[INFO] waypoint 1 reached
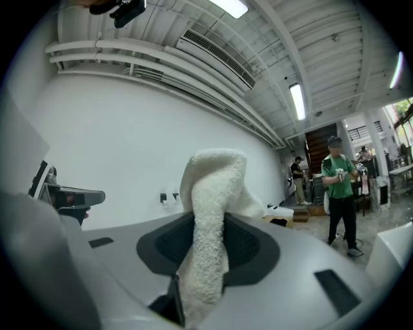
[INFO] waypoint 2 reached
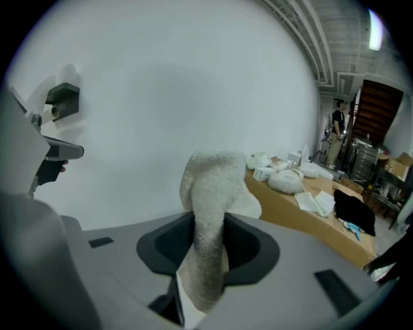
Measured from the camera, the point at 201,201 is 10 cm away.
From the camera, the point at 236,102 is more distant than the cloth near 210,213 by 37 cm.
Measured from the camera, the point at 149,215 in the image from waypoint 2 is 46 cm away.
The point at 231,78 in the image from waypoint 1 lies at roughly 114 cm from the camera.
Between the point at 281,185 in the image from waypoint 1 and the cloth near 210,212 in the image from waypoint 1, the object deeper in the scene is the point at 281,185 in the image from waypoint 1.
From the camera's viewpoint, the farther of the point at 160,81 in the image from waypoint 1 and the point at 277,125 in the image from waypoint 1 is the point at 277,125 in the image from waypoint 1.
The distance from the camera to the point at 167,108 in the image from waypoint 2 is 34 cm.
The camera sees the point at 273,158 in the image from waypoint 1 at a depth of 327 cm.
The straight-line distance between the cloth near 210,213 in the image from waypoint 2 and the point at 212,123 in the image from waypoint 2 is 44 cm.
